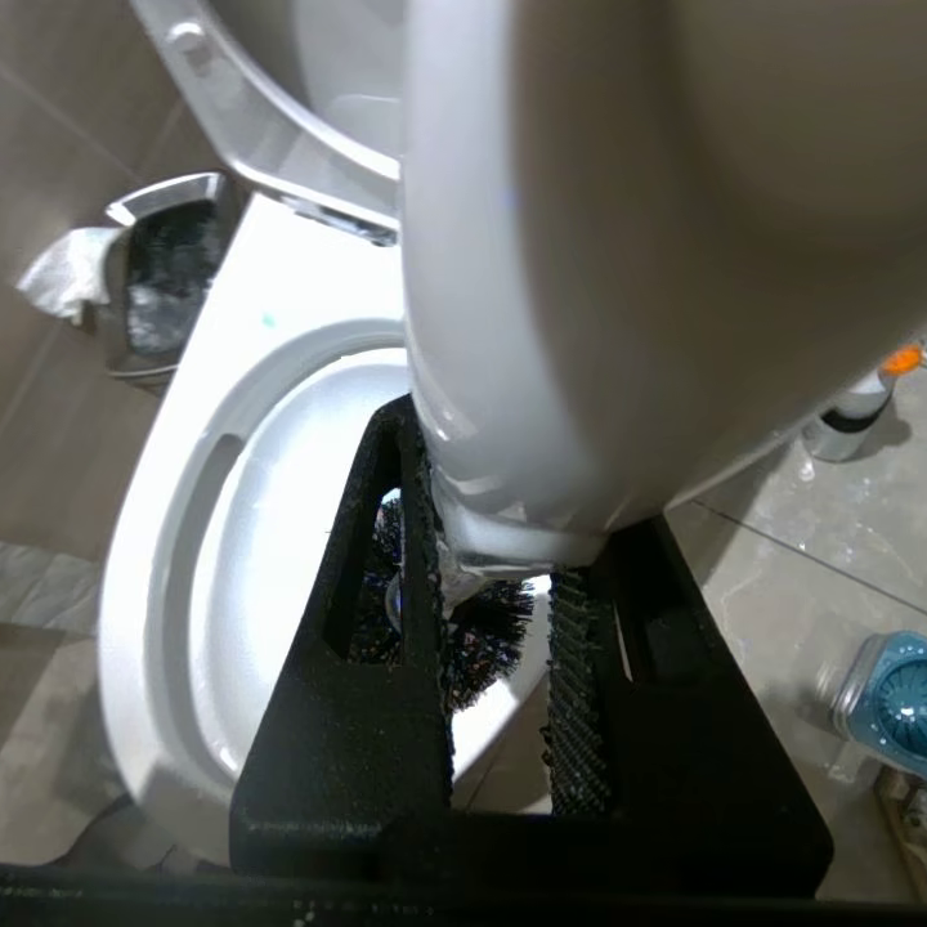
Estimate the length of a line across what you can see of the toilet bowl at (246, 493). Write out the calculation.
Physical size ≈ 45.8 cm
Opposite edges: (132, 793), (346, 232)
Size in pixels = √((346 - 132)² + (793 - 232)²) = 600 px
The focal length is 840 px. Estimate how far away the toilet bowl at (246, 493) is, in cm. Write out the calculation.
Distance = focal length · physical size / size in pixels = 840 · 45.8 / 600 = 64.1 cm
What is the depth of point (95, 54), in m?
0.846
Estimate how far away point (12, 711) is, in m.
1.163
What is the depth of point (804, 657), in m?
0.856
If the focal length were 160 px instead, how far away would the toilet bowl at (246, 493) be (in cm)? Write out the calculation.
Distance = focal length · physical size / size in pixels = 160 · 45.8 / 600 = 12.2 cm
